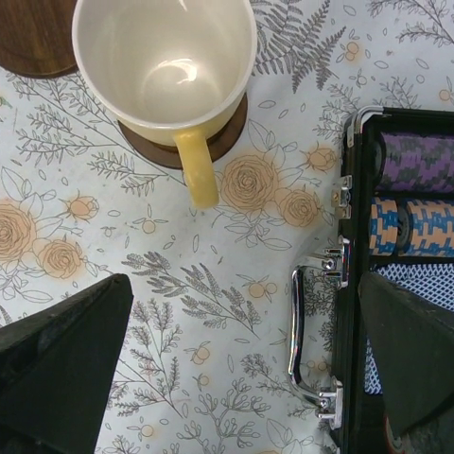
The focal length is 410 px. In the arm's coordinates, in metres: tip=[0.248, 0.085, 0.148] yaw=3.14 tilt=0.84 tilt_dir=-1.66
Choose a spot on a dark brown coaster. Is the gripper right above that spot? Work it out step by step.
Dark brown coaster: pixel (18, 27)
Spot straight below the gripper: (227, 250)
Offset right in the image ≈ -0.137 m
Offset up in the image ≈ 0.151 m
Image right, in the arm's axes = (cos(yaw), sin(yaw)) = (cos(3.14), sin(3.14)) = (-1.000, 0.002)
Image up, in the arm's axes = (-sin(yaw), cos(yaw)) = (-0.002, -1.000)
Move = offset right * image right + offset up * image up = -0.137 * (-1.000, 0.002) + 0.151 * (-0.002, -1.000) = (0.137, -0.151) m
Target = tip + move = (0.248, 0.085) + (0.137, -0.151) = (0.385, -0.066) m
Distance to move = sqrt(0.137^2 + (-0.151)^2) = 0.204 m
Lined up (within 0.02 m)? 0.204 >= 0.02, so no
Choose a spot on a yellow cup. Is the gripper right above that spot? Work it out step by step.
Yellow cup: pixel (164, 51)
Spot straight below the gripper: (227, 250)
Offset right in the image ≈ -0.041 m
Offset up in the image ≈ 0.132 m
Image right, in the arm's axes = (cos(yaw), sin(yaw)) = (cos(3.14), sin(3.14)) = (-1.000, 0.002)
Image up, in the arm's axes = (-sin(yaw), cos(yaw)) = (-0.002, -1.000)
Move = offset right * image right + offset up * image up = -0.041 * (-1.000, 0.002) + 0.132 * (-0.002, -1.000) = (0.041, -0.132) m
Target = tip + move = (0.248, 0.085) + (0.041, -0.132) = (0.289, -0.047) m
Distance to move = sqrt(0.041^2 + (-0.132)^2) = 0.138 m
Lined up (within 0.02 m)? 0.138 >= 0.02, so no
